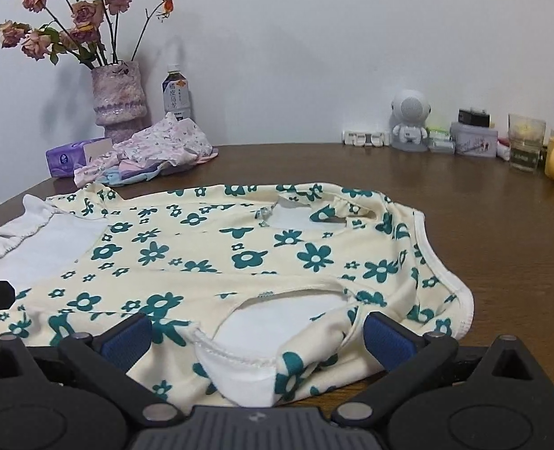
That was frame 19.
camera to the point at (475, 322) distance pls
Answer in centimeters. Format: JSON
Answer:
{"result_cm": 18.9}
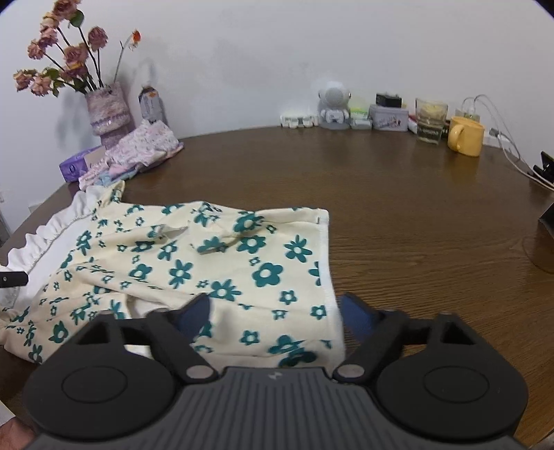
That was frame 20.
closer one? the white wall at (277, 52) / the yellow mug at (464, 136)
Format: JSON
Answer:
{"result": "yellow mug"}
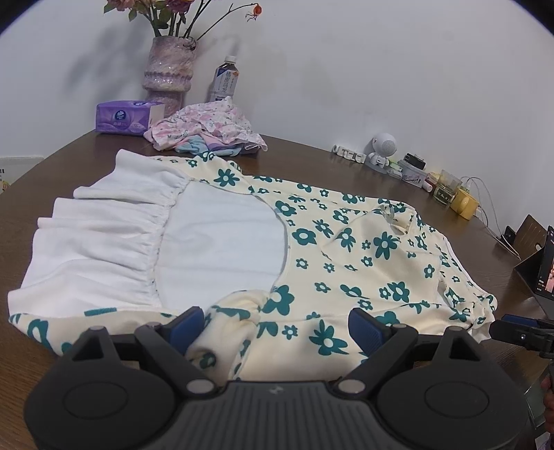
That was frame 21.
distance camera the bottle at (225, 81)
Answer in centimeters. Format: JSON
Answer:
{"result_cm": 55.4}
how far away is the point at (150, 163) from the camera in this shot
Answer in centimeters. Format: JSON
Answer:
{"result_cm": 29.9}
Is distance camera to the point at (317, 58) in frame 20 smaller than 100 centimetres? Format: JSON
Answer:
{"result": true}
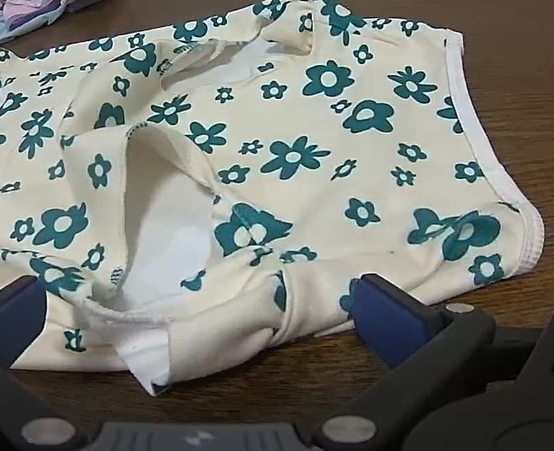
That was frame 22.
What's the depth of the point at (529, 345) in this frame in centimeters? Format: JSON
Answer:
{"result_cm": 8.6}
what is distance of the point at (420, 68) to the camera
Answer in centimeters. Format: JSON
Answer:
{"result_cm": 28.8}
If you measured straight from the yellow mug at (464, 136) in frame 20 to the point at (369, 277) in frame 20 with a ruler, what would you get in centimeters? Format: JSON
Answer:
{"result_cm": 49.0}
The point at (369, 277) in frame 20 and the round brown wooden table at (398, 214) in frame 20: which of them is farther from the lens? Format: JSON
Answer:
{"result": "round brown wooden table at (398, 214) in frame 20"}
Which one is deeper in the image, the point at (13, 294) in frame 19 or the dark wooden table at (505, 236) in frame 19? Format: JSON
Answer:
{"result": "dark wooden table at (505, 236) in frame 19"}
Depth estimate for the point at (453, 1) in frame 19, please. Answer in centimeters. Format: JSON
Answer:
{"result_cm": 56.7}
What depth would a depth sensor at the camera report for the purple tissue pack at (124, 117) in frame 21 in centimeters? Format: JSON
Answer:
{"result_cm": 41.5}
